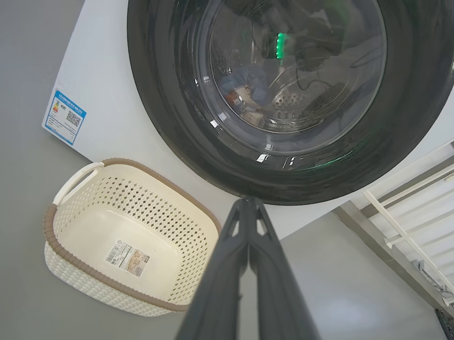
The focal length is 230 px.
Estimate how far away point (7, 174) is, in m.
0.39
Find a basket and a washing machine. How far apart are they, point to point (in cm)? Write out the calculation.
Basket: at (131, 232), depth ≈ 48.5 cm
Washing machine: at (207, 72), depth ≈ 37.9 cm
Gap across the image ≈ 34.6 cm
Depth gap = 48.5 - 37.9 = 10.6 cm
Straight-line distance = √(gap across the image² + depth gap²) = √(34.6² + 10.6²) = 36.2 cm
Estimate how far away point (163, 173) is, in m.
0.49
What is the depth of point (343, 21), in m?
0.32
